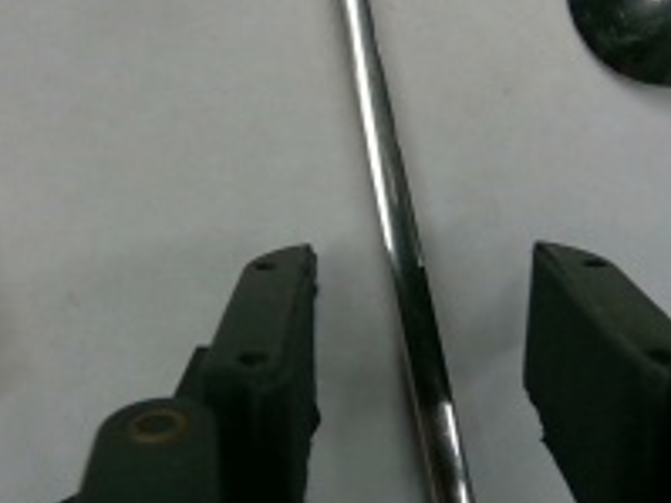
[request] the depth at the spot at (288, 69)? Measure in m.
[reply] That's 0.115 m.
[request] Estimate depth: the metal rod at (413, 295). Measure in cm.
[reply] Its depth is about 11.5 cm.
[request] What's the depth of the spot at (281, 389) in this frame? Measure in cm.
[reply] 6.8 cm or so.
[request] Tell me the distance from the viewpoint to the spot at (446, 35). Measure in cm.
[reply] About 11.6 cm.
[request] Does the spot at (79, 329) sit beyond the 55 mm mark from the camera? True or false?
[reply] True
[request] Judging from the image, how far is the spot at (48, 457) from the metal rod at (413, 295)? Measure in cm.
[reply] They're about 6.2 cm apart.
